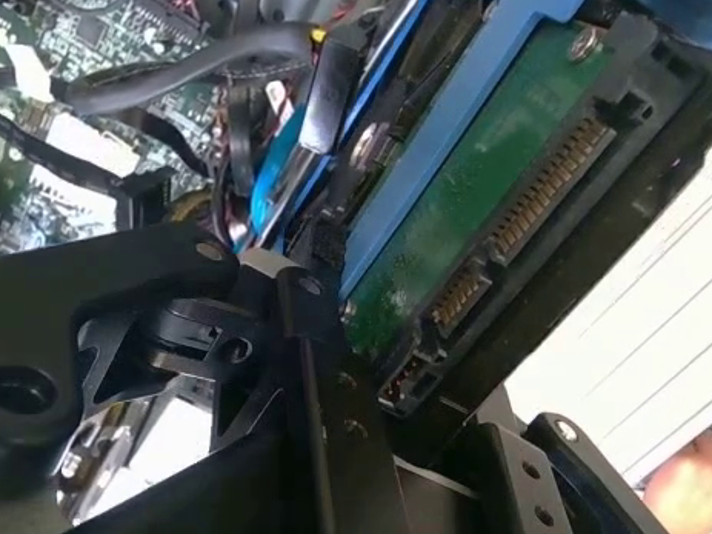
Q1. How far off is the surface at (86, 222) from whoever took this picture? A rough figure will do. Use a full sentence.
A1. Along the camera's viewing axis, the surface at (86, 222) is 34 centimeters out.

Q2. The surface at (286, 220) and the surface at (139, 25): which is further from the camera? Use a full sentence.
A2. In terms of distance to the camera, between the surface at (286, 220) and the surface at (139, 25) the larger belongs to the surface at (139, 25).

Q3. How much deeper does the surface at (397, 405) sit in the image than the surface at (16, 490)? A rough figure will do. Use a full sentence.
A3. The range offset of the surface at (397, 405) beyond the surface at (16, 490) is 5 centimeters.

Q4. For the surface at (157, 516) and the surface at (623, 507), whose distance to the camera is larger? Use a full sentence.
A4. Depth comparison of the surface at (157, 516) and the surface at (623, 507): the farther is the surface at (623, 507).

